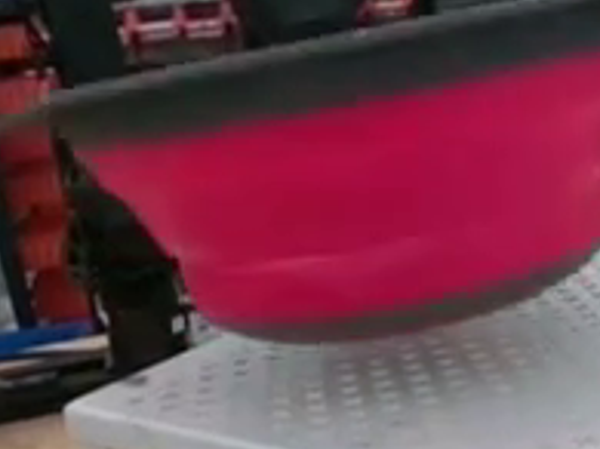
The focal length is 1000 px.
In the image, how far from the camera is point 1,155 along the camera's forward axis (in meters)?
2.726

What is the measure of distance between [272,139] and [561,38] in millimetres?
77

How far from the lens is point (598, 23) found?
0.837 feet

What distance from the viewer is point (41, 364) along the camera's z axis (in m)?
0.799

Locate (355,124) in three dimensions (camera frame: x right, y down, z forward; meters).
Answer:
(0.015, -0.024, 0.250)

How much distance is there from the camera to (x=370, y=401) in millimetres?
300

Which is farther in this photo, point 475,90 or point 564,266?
point 564,266

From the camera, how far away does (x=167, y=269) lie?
2.489ft

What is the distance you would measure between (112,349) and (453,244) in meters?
0.534

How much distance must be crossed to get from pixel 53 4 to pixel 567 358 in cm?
50.4

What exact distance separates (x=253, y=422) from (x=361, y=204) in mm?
82

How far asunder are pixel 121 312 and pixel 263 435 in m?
0.474

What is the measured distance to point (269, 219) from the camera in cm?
26.7

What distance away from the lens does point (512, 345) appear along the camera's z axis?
329mm

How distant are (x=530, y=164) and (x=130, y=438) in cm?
15.4

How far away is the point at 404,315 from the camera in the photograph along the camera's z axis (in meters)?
0.277

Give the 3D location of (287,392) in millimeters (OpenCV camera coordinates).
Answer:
(-3, 54, 321)

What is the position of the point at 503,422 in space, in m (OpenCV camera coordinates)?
(0.056, 0.055, 0.267)

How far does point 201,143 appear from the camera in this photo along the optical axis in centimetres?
26.0
